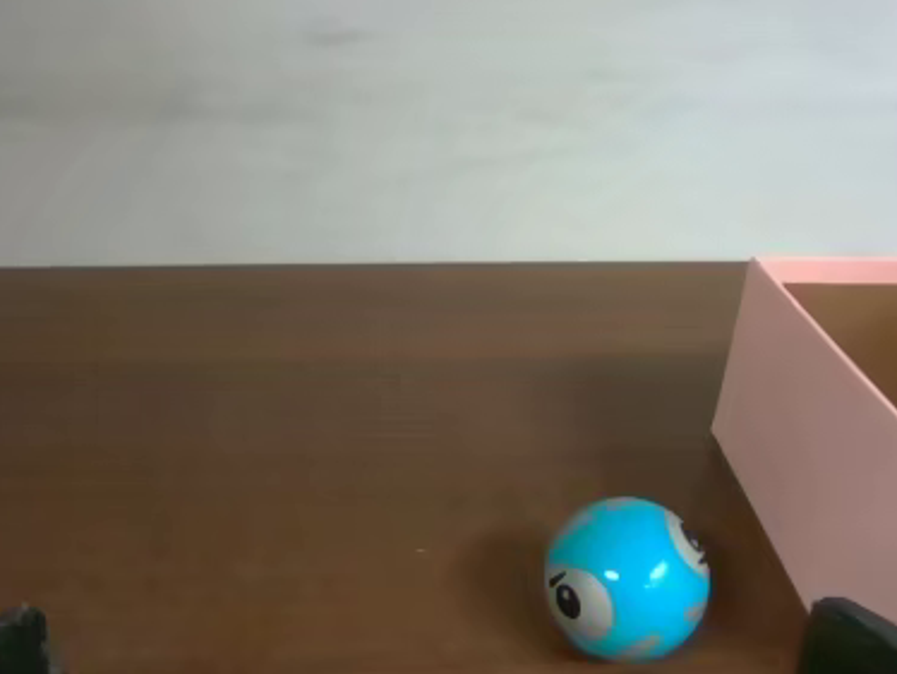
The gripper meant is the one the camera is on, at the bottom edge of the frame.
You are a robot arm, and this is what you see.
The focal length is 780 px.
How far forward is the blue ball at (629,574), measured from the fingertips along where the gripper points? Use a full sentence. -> Moving straight along its axis, the tool tip reaches the level of the blue ball at (629,574) after 0.136 m.
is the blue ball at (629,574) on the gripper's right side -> yes
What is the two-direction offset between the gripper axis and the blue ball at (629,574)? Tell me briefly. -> Go 0.066 m to the right and 0.107 m down.
